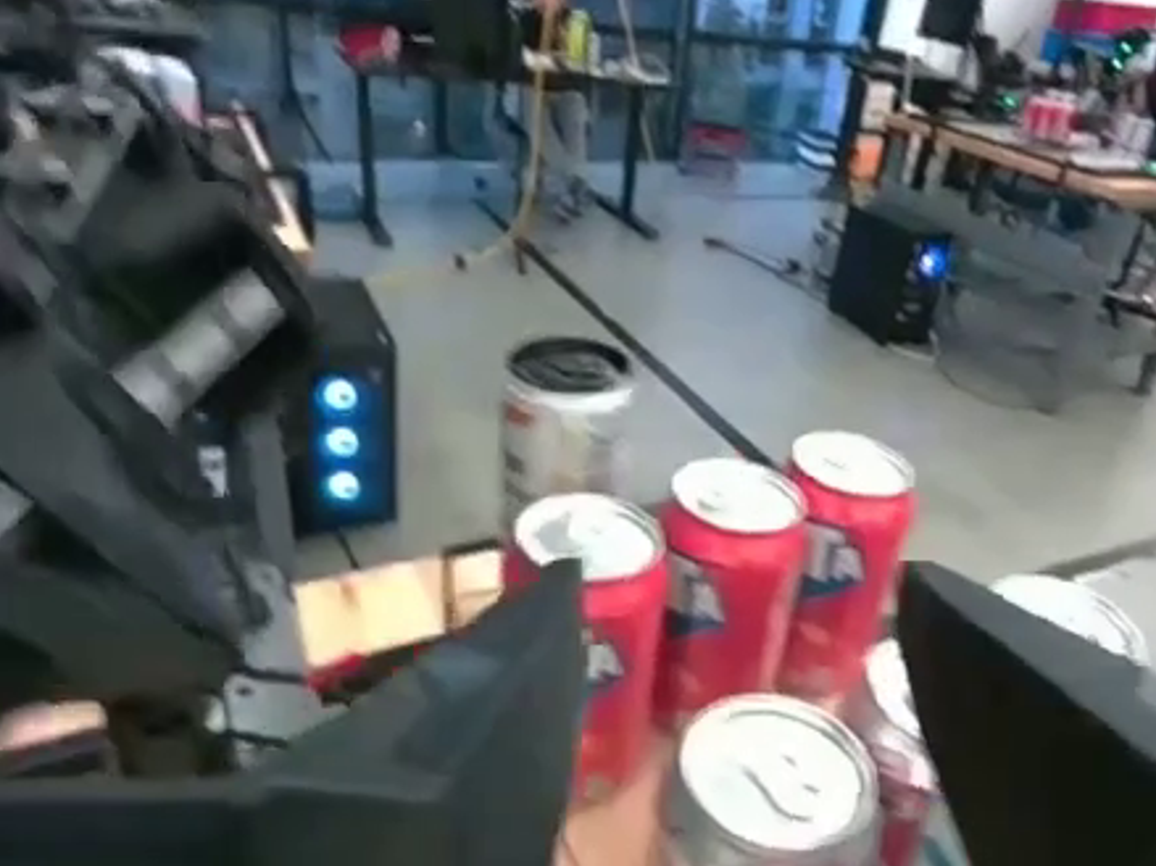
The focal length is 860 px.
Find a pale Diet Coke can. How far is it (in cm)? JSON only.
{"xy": [767, 846], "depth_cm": 22.0}
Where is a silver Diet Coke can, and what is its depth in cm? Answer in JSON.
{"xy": [567, 372], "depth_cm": 36.4}
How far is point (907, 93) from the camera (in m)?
3.494
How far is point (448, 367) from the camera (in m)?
2.853
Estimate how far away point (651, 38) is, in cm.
454.2
